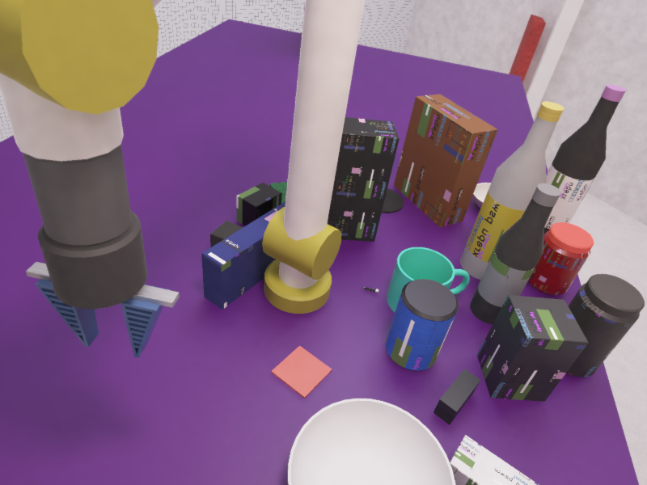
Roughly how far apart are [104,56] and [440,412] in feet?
1.731

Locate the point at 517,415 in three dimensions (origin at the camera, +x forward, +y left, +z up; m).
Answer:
(0.601, -0.251, -0.225)

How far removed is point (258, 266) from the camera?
0.709 metres

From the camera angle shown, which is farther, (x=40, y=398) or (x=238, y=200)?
(x=238, y=200)

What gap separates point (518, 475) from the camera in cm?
50.1

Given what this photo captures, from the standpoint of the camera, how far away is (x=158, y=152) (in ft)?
3.300

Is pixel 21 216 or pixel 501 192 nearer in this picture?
pixel 501 192

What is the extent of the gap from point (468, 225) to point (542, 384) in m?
0.395

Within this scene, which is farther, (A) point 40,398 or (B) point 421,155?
(B) point 421,155

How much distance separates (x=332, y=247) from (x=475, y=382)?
0.849ft

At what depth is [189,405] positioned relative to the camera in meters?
0.558

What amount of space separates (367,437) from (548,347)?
239 millimetres

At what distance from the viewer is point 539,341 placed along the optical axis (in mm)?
543

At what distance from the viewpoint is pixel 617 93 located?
73.9 centimetres

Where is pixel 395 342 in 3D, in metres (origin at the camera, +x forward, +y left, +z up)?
(0.624, -0.096, -0.134)

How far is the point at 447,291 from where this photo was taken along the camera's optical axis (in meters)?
0.606

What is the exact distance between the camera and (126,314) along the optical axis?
0.364 metres

